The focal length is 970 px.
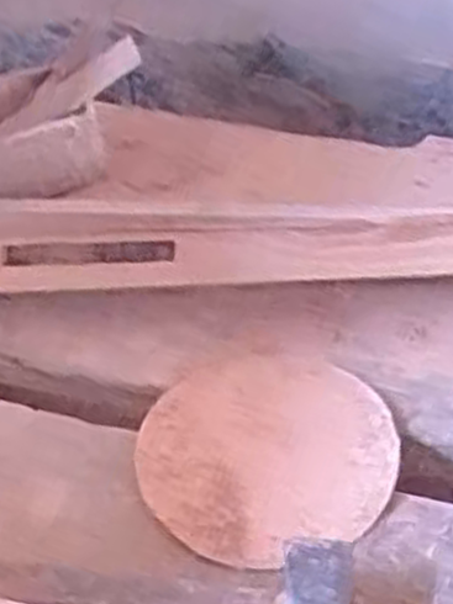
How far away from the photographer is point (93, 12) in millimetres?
1066

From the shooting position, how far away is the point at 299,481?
631 millimetres

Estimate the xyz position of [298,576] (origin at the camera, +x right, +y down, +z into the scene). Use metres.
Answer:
(0.041, 0.158, 0.545)

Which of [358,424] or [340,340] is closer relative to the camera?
[358,424]

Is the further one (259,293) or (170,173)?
(170,173)

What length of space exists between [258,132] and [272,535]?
1.489 ft

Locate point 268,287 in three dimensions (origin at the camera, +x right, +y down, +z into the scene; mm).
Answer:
(33, -10, 779)

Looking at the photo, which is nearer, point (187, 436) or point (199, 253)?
point (187, 436)

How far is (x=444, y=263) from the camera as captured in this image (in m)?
0.715

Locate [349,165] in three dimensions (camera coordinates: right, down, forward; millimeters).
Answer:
(112, -121, 906)

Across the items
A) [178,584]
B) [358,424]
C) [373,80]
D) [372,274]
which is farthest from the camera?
[373,80]

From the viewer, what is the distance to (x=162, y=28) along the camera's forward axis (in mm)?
1049

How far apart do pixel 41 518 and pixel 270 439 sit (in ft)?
0.535

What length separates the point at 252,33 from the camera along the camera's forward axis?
103.3 centimetres

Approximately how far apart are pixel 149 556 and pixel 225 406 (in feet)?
0.435

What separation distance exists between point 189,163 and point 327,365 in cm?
27.4

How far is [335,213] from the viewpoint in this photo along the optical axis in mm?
744

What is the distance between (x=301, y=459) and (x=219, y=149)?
1.203 feet

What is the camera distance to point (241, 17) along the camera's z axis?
103.0 cm

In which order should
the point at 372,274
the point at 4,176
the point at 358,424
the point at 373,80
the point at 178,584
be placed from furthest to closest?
the point at 373,80, the point at 4,176, the point at 372,274, the point at 358,424, the point at 178,584

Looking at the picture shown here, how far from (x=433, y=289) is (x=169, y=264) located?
0.208 m

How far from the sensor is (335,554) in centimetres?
54.8

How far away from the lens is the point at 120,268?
2.467 feet
